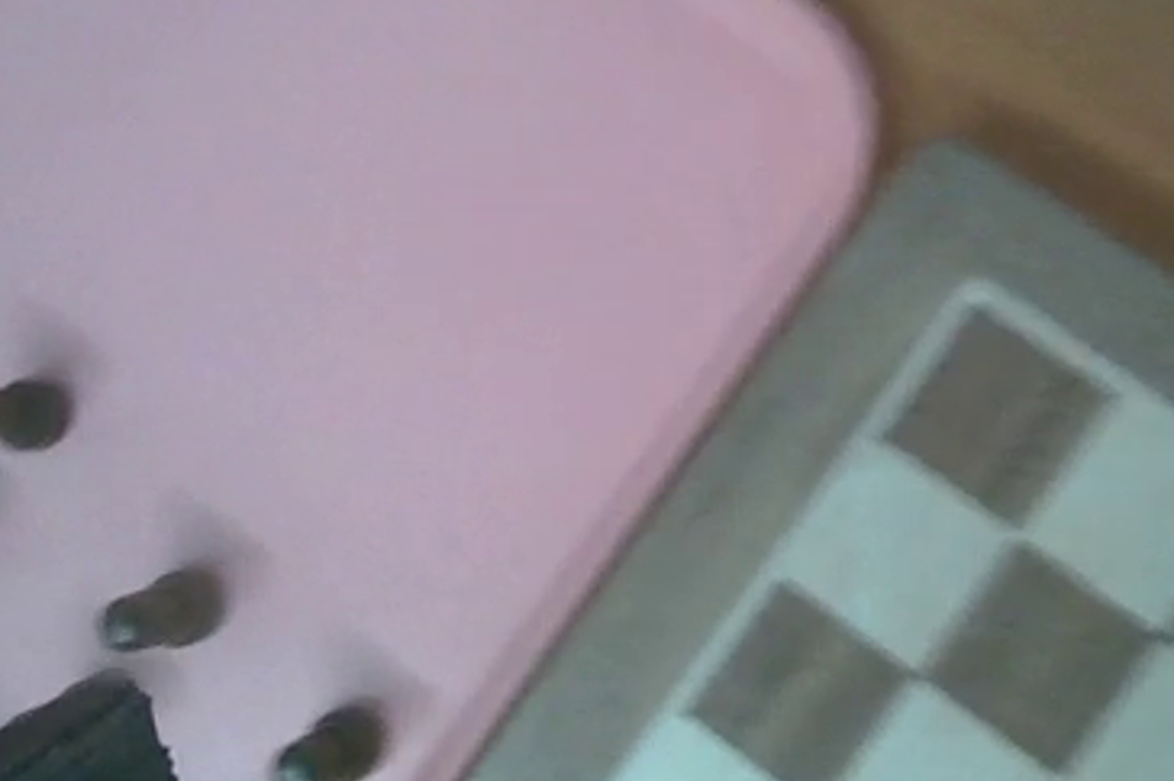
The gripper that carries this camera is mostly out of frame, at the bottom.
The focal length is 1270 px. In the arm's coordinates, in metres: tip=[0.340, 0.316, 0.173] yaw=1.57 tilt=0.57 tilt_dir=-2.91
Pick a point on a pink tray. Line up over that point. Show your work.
Pink tray: at (272, 98)
Going straight down, the gripper lands at: (803, 590)
Error right in the image ≈ -0.117 m
Error up in the image ≈ 0.101 m
Image right, in the arm's axes = (cos(yaw), sin(yaw)) = (cos(1.57), sin(1.57)) = (0.001, 1.000)
Image up, in the arm's axes = (-sin(yaw), cos(yaw)) = (-1.000, 0.001)
Move = error right × image right + error up × image up = -0.117 × (0.001, 1.000) + 0.101 × (-1.000, 0.001) = (-0.101, -0.117) m
Goal = tip + move = (0.340, 0.316) + (-0.101, -0.117) = (0.239, 0.199) m
Length of the move = √((-0.101)² + (-0.117)²) = 0.155 m
Lined up before moving (within 0.02 m)? 0.155 ≥ 0.02, so no
